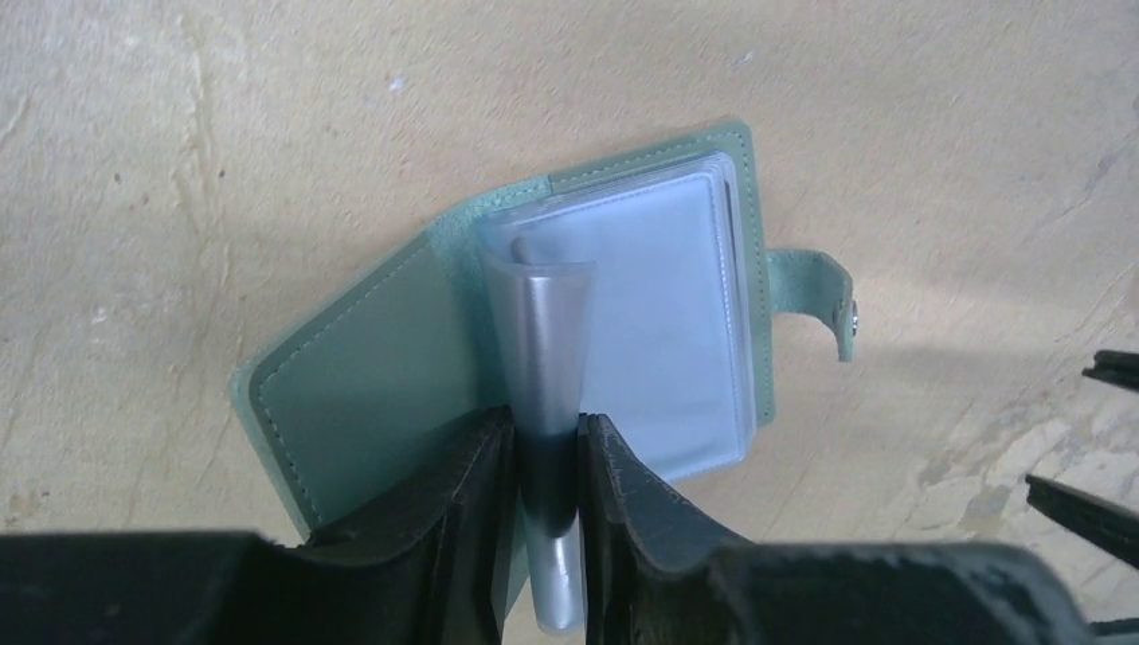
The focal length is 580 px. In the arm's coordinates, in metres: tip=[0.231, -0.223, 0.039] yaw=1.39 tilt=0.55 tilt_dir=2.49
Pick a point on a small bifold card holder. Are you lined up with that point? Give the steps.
Small bifold card holder: pixel (583, 294)
Going straight down, the gripper lands at: (548, 420)
Offset right in the picture ~ 0.007 m
Offset up in the picture ~ 0.035 m
Picture right, in the arm's axes = (cos(yaw), sin(yaw)) = (cos(1.39), sin(1.39)) = (0.180, 0.984)
Picture up, in the arm's axes = (-sin(yaw), cos(yaw)) = (-0.984, 0.180)
Move = offset right * picture right + offset up * picture up = 0.007 * (0.180, 0.984) + 0.035 * (-0.984, 0.180) = (-0.033, 0.013) m
New position = tip + move = (0.231, -0.223) + (-0.033, 0.013) = (0.198, -0.210) m
Length of the move = sqrt((-0.033)**2 + 0.013**2) = 0.035 m
Lined up (within 0.02 m)? 0.035 >= 0.02, so no
